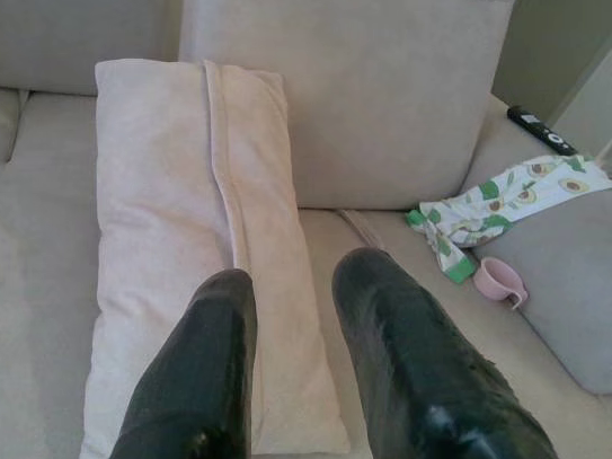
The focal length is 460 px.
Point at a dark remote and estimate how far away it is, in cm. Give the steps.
Location: (543, 129)
Opposite edges: (509, 108), (574, 155)
Size in the image = sqrt((574 - 509)^2 + (155 - 108)^2) = 80 px
True size ≈ 16.4 cm
Depth = focal length * true size / size in the image = 460 * 16.4 / 80 = 94.3 cm
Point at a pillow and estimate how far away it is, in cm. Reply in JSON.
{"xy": [196, 229], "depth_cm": 49.7}
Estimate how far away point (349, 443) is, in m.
0.50
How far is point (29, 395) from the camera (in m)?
0.47
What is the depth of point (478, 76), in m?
0.84
